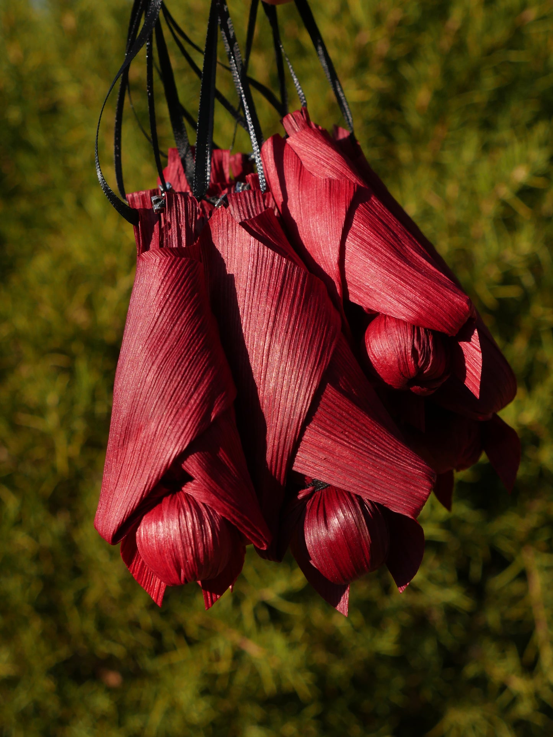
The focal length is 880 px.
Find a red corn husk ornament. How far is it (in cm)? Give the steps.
Location: (302, 385)
Opposite edges: (229, 196), (400, 585)
Size in the image = √((400 − 229)² + (585 − 196)²) = 425 px
Actual size ≈ 8.9 cm
Depth = focal length × actual size ÷ size in the image = 880 × 8.9 ÷ 425 = 18.4 cm
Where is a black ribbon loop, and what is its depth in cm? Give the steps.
Location: (174, 105)
Opposite edges: (158, 18), (191, 185)
Size in the image = √((191 − 158)² + (185 − 18)²) = 170 px
Actual size ≈ 4.7 cm
Depth = focal length × actual size ÷ size in the image = 880 × 4.7 ÷ 170 = 24.3 cm
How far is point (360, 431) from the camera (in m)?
0.184
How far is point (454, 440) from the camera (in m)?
0.219
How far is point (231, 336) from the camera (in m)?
0.188
